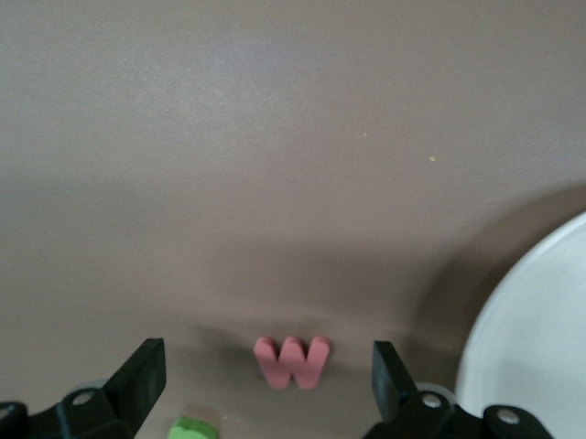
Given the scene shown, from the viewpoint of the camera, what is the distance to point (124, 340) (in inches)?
7.24

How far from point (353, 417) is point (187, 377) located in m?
0.089

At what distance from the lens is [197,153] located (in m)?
0.173

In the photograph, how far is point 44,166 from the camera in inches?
6.97

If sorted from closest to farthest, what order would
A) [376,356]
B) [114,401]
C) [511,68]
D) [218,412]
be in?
[114,401], [376,356], [511,68], [218,412]

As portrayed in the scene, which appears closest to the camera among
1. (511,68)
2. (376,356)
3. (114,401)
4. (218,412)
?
(114,401)

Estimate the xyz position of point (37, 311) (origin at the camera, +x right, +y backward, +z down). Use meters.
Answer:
(-0.136, -0.185, 0.048)

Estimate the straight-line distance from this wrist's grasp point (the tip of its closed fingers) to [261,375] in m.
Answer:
0.028

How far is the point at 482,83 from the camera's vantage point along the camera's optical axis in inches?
6.40

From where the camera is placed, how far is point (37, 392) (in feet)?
0.621

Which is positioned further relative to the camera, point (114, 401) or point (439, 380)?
point (439, 380)

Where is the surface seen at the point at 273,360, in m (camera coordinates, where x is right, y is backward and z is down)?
(-0.011, -0.177, 0.070)

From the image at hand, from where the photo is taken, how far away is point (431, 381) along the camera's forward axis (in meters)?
0.177

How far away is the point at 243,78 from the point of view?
0.168 m

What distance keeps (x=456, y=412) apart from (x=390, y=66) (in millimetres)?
142

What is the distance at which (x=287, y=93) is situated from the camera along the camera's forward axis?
6.60 inches

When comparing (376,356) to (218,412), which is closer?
(376,356)

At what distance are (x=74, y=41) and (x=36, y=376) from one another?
0.573 ft

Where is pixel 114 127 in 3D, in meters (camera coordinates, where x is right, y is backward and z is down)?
(-0.089, -0.173, -0.046)

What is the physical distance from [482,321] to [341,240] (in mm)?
70

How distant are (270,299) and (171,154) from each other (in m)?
0.087

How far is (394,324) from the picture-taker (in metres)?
0.175

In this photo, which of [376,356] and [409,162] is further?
[409,162]

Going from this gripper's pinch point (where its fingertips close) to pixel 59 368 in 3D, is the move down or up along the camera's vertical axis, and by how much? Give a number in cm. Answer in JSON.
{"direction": "down", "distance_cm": 1.9}

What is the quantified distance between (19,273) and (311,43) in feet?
0.619

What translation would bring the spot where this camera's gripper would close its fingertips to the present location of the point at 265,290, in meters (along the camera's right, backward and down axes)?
(-0.004, -0.014, -0.025)

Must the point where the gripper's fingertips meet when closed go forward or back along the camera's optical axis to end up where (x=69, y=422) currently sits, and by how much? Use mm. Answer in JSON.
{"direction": "back", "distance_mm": 67}
